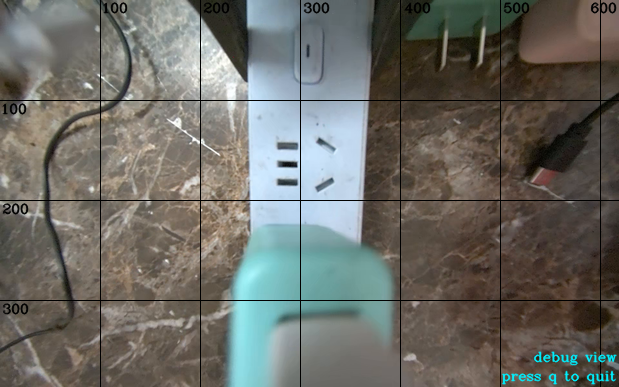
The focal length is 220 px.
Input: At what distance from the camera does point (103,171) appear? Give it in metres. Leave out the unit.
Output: 0.132
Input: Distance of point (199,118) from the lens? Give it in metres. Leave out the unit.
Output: 0.118
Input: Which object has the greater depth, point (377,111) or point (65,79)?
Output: point (65,79)
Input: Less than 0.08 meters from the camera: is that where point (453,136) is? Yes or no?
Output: No
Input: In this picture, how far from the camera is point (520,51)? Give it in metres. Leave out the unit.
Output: 0.090
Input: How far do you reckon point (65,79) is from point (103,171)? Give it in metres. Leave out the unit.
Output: 0.053
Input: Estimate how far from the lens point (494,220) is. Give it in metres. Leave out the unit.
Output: 0.104
